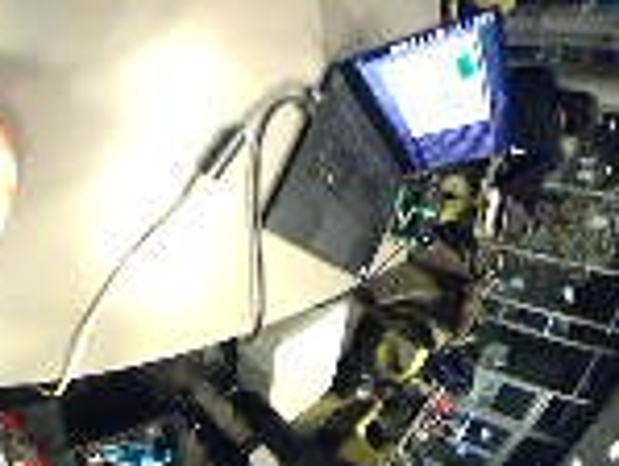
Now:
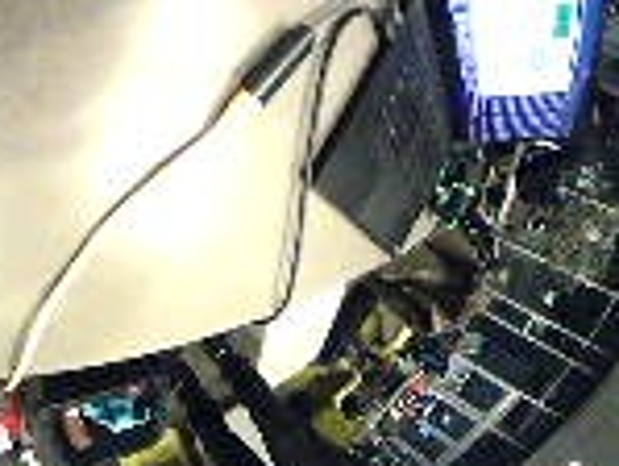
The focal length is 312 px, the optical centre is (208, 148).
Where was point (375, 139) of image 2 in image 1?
[313, 188]
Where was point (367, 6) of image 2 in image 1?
[289, 95]
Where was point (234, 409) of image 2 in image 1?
[257, 449]
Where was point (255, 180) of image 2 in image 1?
[219, 230]
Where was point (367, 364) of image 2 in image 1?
[387, 391]
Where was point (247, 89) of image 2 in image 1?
[203, 173]
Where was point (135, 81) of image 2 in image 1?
[133, 179]
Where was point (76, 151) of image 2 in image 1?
[103, 223]
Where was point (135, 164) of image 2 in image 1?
[138, 227]
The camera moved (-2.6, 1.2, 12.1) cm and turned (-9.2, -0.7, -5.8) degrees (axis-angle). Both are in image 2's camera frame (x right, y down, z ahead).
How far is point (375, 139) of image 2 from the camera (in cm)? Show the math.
In image 1: (313, 188)
Lens distortion: too large to triangulate
Estimated depth ≈ 29.4 cm
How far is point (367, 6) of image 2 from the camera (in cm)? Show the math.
In image 1: (289, 95)
Lens distortion: too large to triangulate
Estimated depth ≈ 24.6 cm
